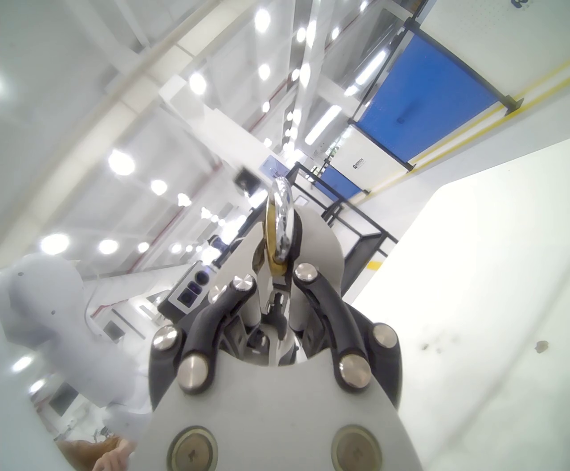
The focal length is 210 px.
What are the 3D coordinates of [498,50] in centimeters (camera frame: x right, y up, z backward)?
(164.2, 134.5, -142.3)

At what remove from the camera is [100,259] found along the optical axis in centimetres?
403.1

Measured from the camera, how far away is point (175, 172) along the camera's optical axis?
431.7 centimetres

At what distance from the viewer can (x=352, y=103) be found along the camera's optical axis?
200.10 inches

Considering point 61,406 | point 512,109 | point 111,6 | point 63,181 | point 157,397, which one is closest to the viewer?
point 157,397

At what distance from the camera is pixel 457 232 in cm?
41.9

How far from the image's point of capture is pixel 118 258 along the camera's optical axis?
14.628 ft

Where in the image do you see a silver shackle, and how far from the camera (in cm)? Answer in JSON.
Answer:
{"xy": [283, 215], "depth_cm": 12.9}

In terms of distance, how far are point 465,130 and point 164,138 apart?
418.4cm

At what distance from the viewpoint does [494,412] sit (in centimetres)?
18.4

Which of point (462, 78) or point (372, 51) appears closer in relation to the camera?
point (462, 78)

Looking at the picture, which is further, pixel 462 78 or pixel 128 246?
pixel 128 246

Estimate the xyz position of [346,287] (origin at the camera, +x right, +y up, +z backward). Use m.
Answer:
(0.357, -0.332, -1.193)

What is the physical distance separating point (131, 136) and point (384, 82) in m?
3.276

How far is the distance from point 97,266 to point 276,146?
5152mm

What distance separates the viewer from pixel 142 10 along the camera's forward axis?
222.2 cm

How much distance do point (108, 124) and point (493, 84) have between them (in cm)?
397.4

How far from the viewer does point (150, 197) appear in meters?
4.189
